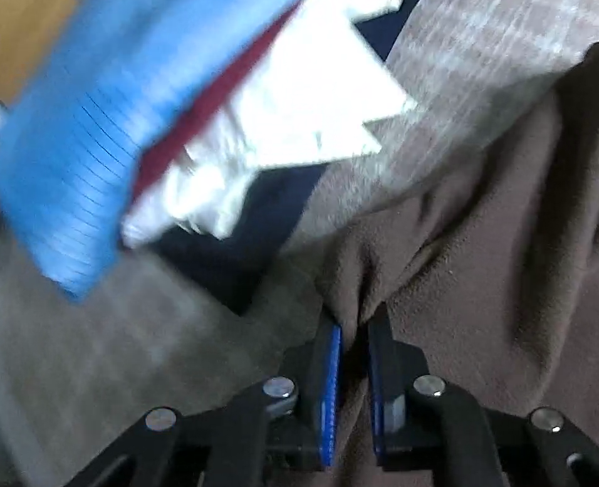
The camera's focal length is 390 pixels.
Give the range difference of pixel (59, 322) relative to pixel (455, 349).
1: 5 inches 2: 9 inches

1

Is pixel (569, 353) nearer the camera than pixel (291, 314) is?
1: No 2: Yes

2

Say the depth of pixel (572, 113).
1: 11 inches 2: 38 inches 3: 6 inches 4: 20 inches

3

